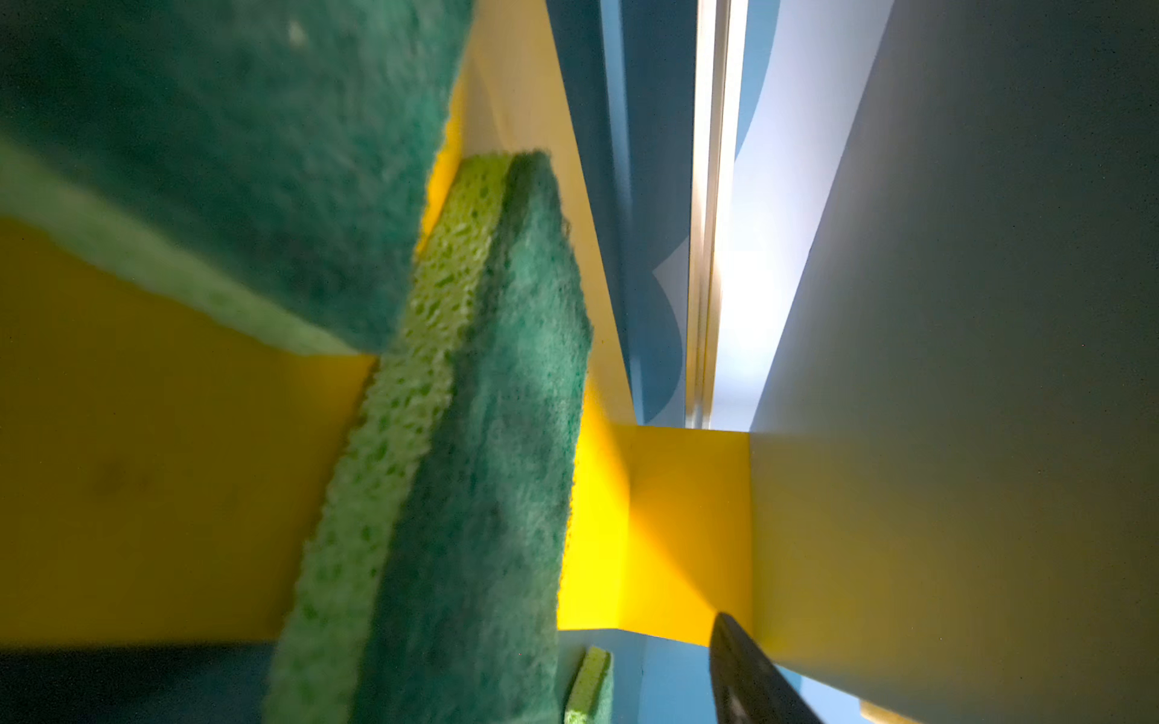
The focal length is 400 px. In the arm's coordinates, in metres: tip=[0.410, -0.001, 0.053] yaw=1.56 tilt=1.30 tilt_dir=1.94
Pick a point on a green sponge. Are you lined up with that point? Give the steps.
Green sponge: pixel (589, 700)
Going straight down, the gripper lands at: (567, 637)
Offset right in the image: about 0.154 m
Offset up in the image: about -0.145 m
Image right, in the arm's axes = (cos(yaw), sin(yaw)) = (cos(1.56), sin(1.56)) = (0.011, 1.000)
Image up, in the arm's axes = (-sin(yaw), cos(yaw)) = (-1.000, 0.011)
Move = offset right * image right + offset up * image up = 0.154 * (0.011, 1.000) + (-0.145) * (-1.000, 0.011) = (0.147, 0.152) m
Goal = tip + move = (0.410, -0.001) + (0.147, 0.152) = (0.557, 0.151) m
Length of the move = sqrt(0.147^2 + 0.152^2) = 0.211 m
Lined up (within 0.02 m)? 0.211 >= 0.02, so no
